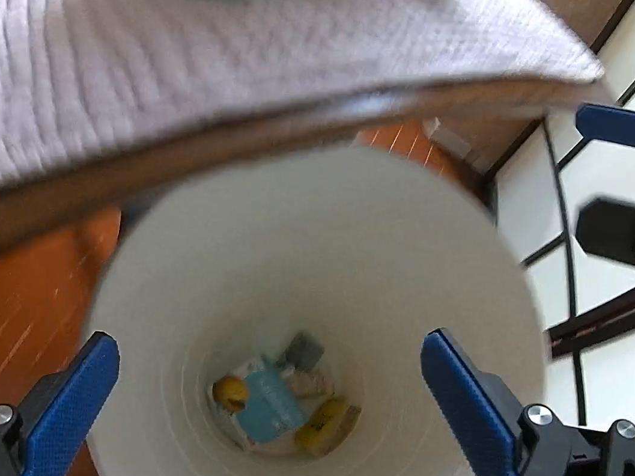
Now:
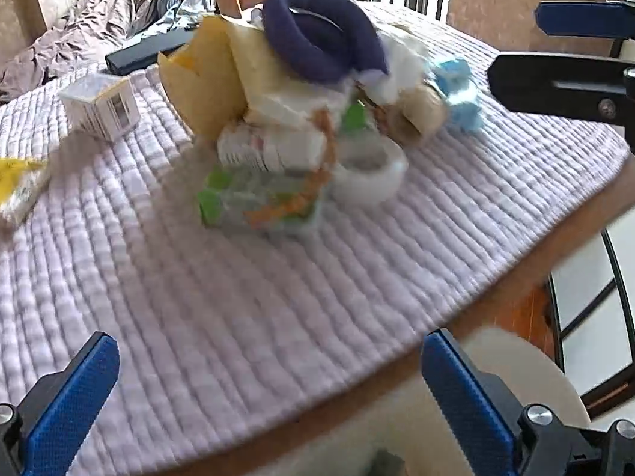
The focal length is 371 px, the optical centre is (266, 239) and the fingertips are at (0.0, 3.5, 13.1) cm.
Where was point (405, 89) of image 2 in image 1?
out of view
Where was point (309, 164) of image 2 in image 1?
out of view
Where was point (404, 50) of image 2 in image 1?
out of view
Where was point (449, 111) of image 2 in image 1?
out of view
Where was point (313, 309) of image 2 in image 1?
[239, 38]
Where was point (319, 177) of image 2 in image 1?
out of view
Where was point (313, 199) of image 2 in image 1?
out of view
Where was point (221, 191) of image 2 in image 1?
out of view
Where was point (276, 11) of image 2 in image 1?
out of view
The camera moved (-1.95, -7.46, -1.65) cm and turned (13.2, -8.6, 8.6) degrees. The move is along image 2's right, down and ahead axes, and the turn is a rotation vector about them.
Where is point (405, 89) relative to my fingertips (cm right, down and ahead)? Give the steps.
Match in image 1: out of view, so can't triangulate
Depth ≈ 20.1 cm
Right of the camera ≈ 8.4 cm
Down from the camera ≈ -9.1 cm
Offset = (right, down, depth) − fingertips = (8.4, -9.1, 20.1) − (0.0, 3.5, 13.1) = (8.4, -12.6, 7.0) cm
Between the fingers? no
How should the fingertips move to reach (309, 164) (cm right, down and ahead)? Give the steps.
Match in image 1: out of view, so can't triangulate
Depth ≈ 17.7 cm
Right of the camera = (x − centre x) × depth / focal length = (309 − 266) × 17.7 / 371 = 2.1 cm
Down from the camera = (y − centre y) × depth / focal length = (164 − 239) × 17.7 / 371 = -3.6 cm
Offset = (right, down, depth) − fingertips = (2.1, -3.6, 17.7) − (0.0, 3.5, 13.1) = (2.1, -7.1, 4.6) cm
Between the fingers? no
